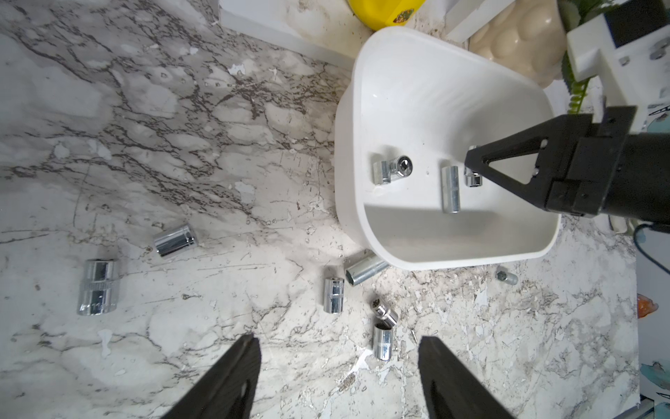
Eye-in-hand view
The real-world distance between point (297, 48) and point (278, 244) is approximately 156 mm.
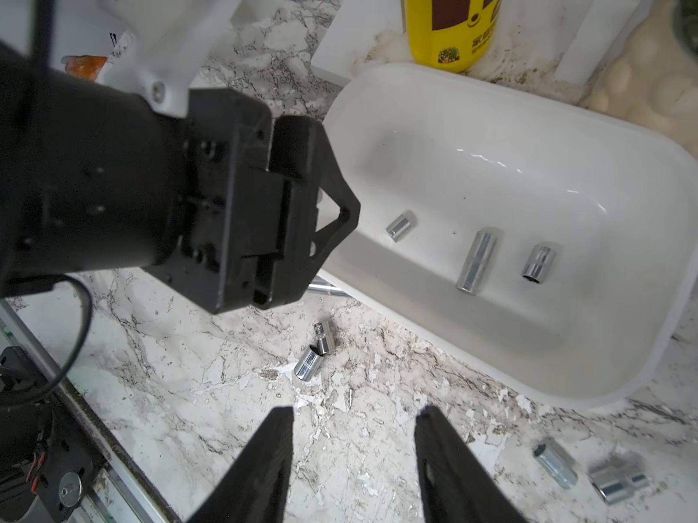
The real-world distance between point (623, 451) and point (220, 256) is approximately 286 mm.
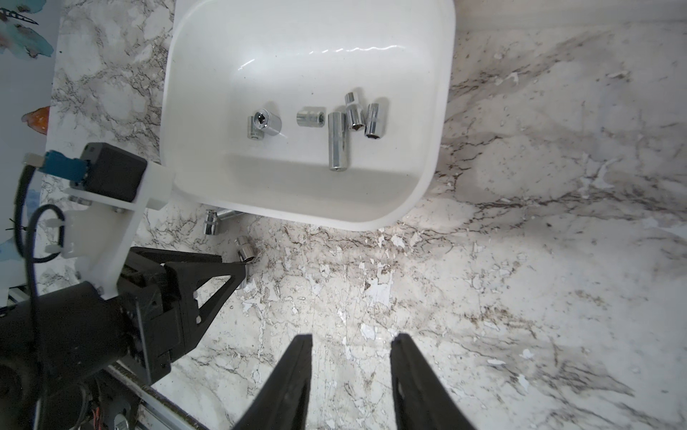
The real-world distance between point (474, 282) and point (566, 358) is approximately 74 mm.
